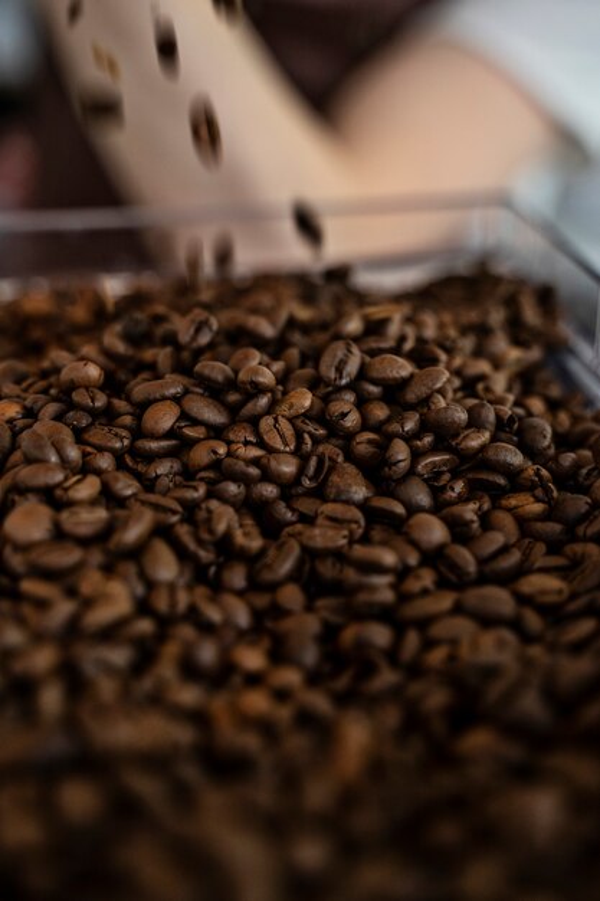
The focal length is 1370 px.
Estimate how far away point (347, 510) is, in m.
0.291
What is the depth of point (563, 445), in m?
0.328
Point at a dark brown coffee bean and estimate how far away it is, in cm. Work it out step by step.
Pixel: (488, 603)
Edge pixels: (461, 598), (515, 609)
Apparent span = sqrt((515 - 461)**2 + (609 - 598)**2) = 55 px
True span ~ 1.1 cm
Distance from the camera = focal length * true span / apparent span = 1370 * 1.1 / 55 = 27.4 cm
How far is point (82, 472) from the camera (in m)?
0.297
